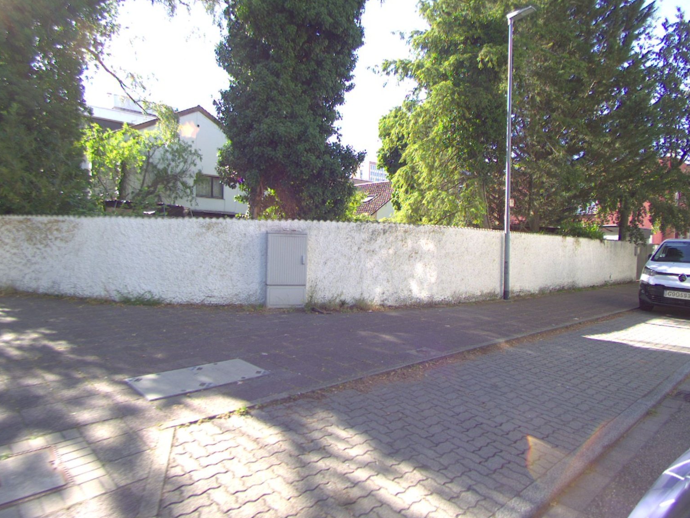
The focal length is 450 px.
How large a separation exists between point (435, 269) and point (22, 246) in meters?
8.65

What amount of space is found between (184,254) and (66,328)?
8.85 feet

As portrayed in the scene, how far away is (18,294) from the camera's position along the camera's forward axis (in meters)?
8.57

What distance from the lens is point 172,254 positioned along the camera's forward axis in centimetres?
837

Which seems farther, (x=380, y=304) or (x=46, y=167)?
(x=46, y=167)

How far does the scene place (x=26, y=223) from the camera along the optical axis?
869 cm

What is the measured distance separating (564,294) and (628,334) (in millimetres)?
5180

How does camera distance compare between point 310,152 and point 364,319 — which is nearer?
point 364,319

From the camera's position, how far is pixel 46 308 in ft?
23.8

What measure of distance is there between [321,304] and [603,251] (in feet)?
43.8

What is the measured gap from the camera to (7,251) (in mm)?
8878

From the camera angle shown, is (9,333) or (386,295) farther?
(386,295)

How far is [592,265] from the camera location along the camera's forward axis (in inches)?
658

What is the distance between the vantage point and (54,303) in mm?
7730

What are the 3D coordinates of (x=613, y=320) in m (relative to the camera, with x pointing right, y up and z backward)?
(5.57, -1.22, -9.73)

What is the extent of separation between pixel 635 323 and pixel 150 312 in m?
9.42

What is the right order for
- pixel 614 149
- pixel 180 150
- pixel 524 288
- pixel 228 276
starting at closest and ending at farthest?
pixel 228 276, pixel 524 288, pixel 614 149, pixel 180 150

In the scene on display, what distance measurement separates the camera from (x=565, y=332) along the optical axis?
807 cm

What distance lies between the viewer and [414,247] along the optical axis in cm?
976

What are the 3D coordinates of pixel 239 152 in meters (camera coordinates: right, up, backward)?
(-2.18, 2.12, -9.13)

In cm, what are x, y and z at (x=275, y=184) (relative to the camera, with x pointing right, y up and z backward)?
(-160, 165, -1026)

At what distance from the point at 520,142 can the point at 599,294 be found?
6758 mm

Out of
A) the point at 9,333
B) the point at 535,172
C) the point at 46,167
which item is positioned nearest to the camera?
the point at 9,333
